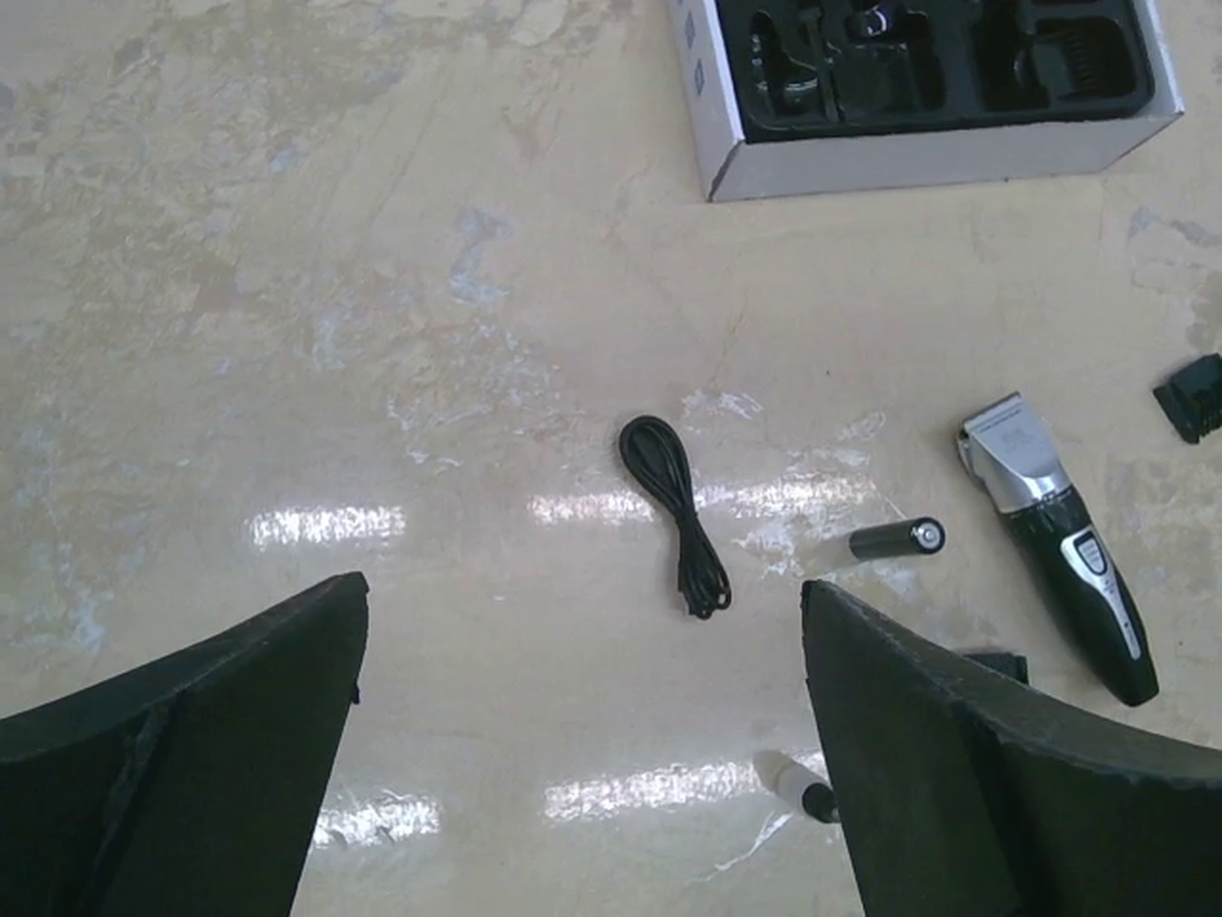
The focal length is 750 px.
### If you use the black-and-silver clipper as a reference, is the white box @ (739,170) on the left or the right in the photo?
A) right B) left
B

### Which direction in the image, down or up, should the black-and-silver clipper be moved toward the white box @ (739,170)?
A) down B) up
B

